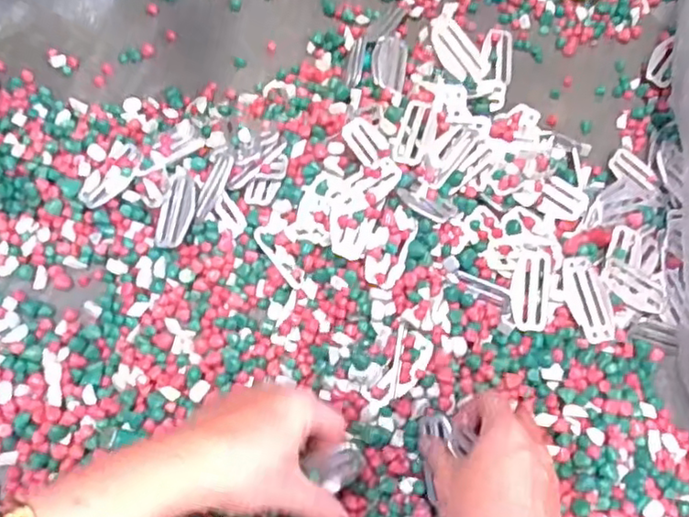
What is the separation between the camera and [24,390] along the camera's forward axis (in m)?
0.46

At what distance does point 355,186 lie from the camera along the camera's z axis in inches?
18.89

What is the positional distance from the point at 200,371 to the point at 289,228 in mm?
125

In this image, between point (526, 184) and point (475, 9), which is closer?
point (526, 184)

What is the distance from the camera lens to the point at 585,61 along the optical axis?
1.882 feet

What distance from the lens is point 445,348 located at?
0.46 m

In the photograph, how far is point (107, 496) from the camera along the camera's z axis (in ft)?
0.98

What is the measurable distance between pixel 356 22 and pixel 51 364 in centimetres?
38.3

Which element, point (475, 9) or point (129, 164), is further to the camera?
point (475, 9)

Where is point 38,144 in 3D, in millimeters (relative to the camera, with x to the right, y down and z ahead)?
(-240, -90, 511)

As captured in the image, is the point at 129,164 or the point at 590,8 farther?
the point at 590,8

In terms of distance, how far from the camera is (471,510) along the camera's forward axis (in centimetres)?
33.9

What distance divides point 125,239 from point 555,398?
0.35 meters

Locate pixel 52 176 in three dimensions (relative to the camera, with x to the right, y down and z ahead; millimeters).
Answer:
(-227, -64, 505)

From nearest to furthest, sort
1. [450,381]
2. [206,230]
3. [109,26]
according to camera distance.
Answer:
[450,381], [206,230], [109,26]

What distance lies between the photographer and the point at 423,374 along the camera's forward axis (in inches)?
17.48

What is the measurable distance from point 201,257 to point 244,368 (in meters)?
0.10

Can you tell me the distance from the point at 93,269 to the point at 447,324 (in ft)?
0.90

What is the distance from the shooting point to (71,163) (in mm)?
507

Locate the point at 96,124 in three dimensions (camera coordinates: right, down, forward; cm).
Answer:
(-20.2, -10.9, 52.6)

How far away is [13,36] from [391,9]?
33.4 cm

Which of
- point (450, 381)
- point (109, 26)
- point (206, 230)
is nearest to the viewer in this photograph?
point (450, 381)

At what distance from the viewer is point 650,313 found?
47.7 cm
